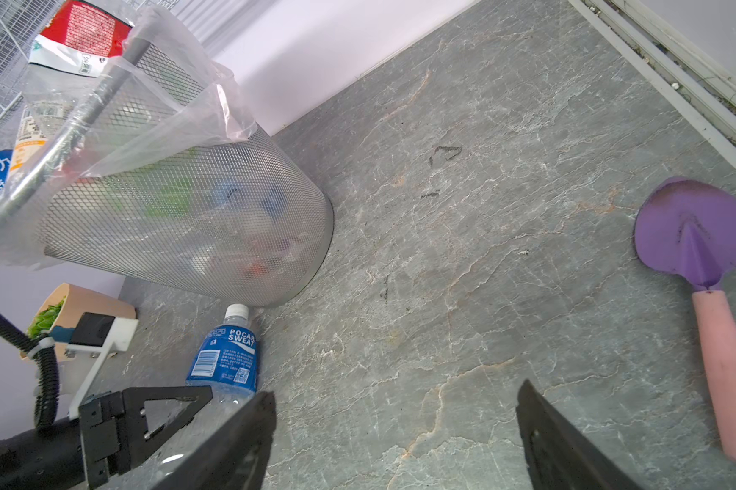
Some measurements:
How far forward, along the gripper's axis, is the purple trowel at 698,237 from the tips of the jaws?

13.7 centimeters.

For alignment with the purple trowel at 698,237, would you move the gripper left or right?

Right.

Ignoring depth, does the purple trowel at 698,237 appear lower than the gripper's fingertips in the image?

No.

